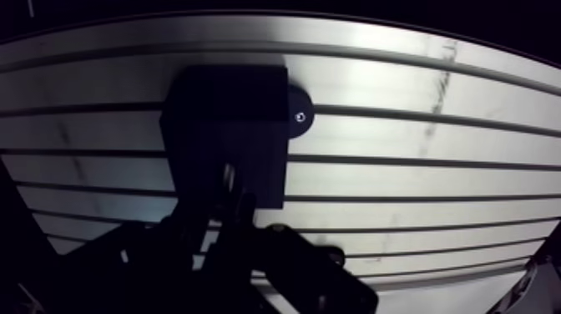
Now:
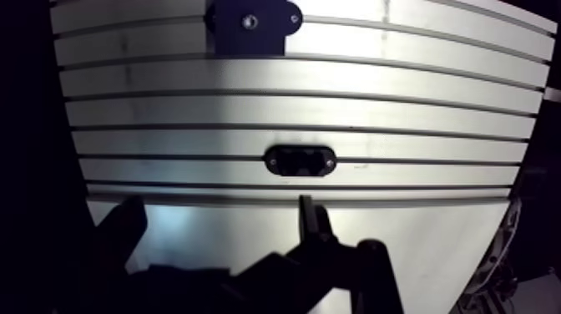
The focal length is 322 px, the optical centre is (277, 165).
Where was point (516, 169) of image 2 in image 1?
[541, 242]
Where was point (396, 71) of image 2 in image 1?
[436, 172]
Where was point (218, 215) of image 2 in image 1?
hidden
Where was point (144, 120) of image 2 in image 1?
[109, 215]
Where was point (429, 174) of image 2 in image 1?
[448, 259]
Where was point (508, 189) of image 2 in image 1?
[528, 259]
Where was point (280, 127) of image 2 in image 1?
hidden
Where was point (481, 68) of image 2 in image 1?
[536, 159]
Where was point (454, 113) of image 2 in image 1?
[492, 207]
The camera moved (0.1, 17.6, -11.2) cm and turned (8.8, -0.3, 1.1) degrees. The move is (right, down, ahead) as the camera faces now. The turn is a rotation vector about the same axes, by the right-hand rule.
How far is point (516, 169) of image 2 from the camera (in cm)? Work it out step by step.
Match in image 1: (541, 242)
Lens distortion: too large to triangulate
Depth by eye ≈ 48.4 cm
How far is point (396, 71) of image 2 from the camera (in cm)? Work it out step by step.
Match in image 1: (436, 172)
Lens distortion: too large to triangulate
Depth by eye ≈ 40.1 cm
